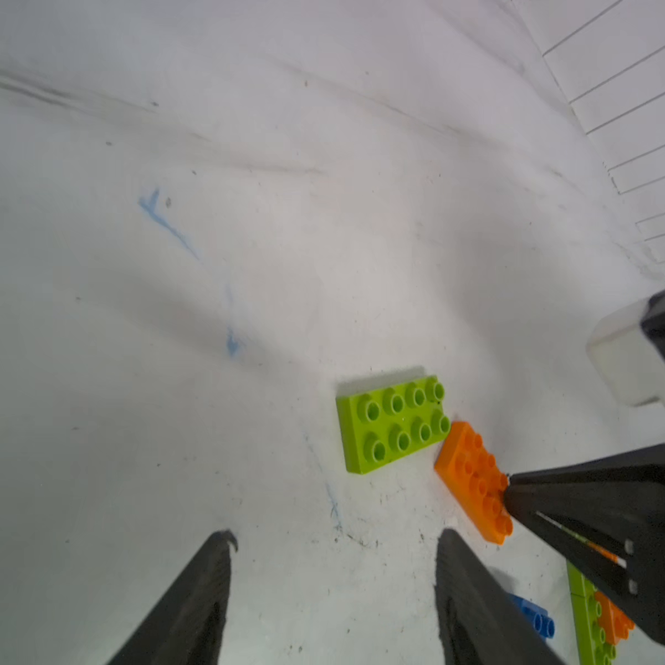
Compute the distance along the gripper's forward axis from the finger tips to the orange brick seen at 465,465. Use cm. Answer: 8.9
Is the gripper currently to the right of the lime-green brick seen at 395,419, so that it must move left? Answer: no
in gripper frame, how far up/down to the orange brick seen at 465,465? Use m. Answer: 0.064 down
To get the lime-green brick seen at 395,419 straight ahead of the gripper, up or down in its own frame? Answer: down
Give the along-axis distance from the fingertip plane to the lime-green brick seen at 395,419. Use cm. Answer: 7.7
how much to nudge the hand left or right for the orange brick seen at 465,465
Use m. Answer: 0.083 to the right
